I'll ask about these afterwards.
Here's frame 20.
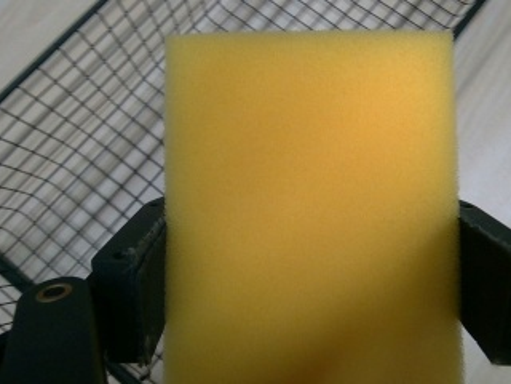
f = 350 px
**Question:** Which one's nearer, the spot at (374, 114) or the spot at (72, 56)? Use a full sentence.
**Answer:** In this photo, of the spot at (374, 114) and the spot at (72, 56), the one closer to the camera is the spot at (374, 114).

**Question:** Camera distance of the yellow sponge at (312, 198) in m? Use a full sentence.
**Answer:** From the viewpoint of this photo, the yellow sponge at (312, 198) is 0.075 metres away.

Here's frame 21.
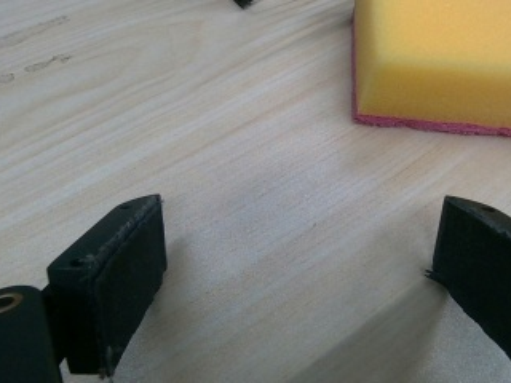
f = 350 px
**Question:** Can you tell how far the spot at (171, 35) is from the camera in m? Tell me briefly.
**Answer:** The spot at (171, 35) is at a depth of 0.155 metres.

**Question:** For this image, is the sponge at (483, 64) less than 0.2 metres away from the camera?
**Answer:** Yes

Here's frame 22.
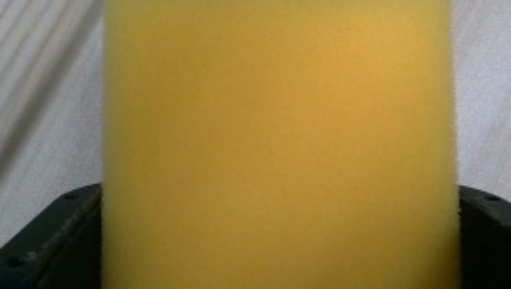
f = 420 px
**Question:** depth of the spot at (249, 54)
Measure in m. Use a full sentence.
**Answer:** The range from the camera to the spot at (249, 54) is 0.070 metres.

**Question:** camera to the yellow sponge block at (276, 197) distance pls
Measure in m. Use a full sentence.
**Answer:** The z-distance from the camera to the yellow sponge block at (276, 197) is 0.069 metres.

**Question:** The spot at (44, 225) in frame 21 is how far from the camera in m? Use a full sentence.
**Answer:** The spot at (44, 225) in frame 21 appears at a camera distance of 0.114 metres.

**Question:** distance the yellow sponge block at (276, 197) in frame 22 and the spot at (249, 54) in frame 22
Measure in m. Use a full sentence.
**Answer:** In the real scene, the yellow sponge block at (276, 197) in frame 22 and the spot at (249, 54) in frame 22 are separated by 0.024 metres, point to point.

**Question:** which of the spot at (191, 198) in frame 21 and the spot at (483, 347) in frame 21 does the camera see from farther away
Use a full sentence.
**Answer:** Depth comparison of the spot at (191, 198) in frame 21 and the spot at (483, 347) in frame 21: the farther is the spot at (191, 198) in frame 21.

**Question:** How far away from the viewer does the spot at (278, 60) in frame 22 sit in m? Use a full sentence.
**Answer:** The spot at (278, 60) in frame 22 is at a depth of 0.070 metres.

